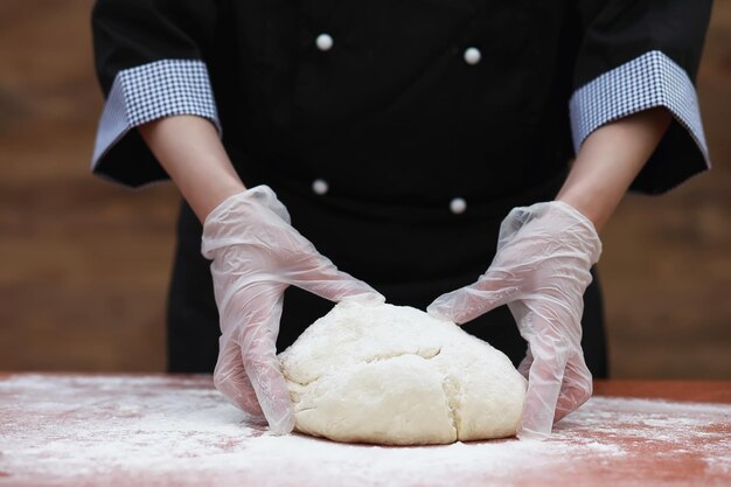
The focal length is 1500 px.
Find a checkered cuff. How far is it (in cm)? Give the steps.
Pixel: (638, 97)
Endpoints: (569, 104), (695, 92)
Size in the image = √((695 − 569)² + (104 − 92)²) = 127 px
True size ≈ 10.7 cm
Distance from the camera = focal length × true size / size in the image = 1500 × 10.7 / 127 = 126.4 cm
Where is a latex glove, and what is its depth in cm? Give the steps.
Pixel: (260, 293)
Endpoints: (263, 186), (270, 426)
Size in the image = √((270 − 263)² + (426 − 186)²) = 240 px
True size ≈ 18.7 cm
Distance from the camera = focal length × true size / size in the image = 1500 × 18.7 / 240 = 116.9 cm
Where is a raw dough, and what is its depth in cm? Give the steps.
Pixel: (398, 380)
Endpoints: (282, 363), (524, 396)
Size in the image = √((524 − 282)² + (396 − 363)²) = 244 px
True size ≈ 18.1 cm
Distance from the camera = focal length × true size / size in the image = 1500 × 18.1 / 244 = 111.3 cm
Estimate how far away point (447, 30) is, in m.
1.334
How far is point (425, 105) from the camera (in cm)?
135.6
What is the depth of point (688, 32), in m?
1.288
